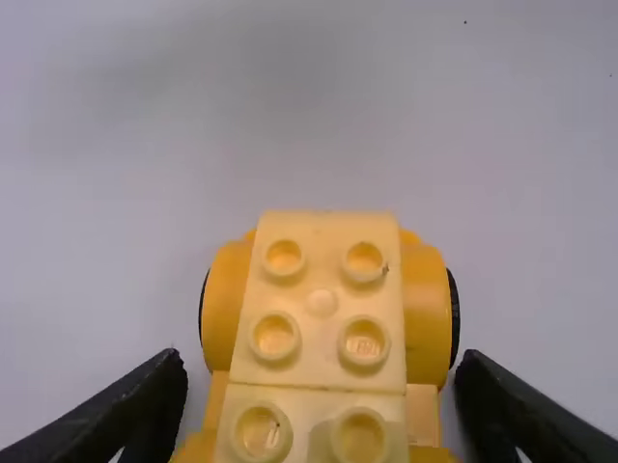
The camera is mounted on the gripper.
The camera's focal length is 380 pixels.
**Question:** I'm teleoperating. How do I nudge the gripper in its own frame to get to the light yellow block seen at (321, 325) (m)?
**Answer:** right by 0.00, up by 0.03, back by 0.01

